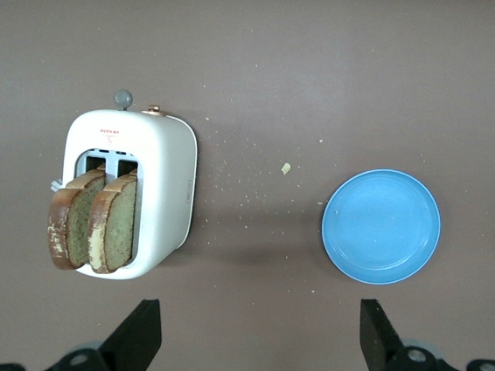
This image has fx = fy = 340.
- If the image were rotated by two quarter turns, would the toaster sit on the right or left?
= right
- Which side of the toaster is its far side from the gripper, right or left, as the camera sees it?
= left
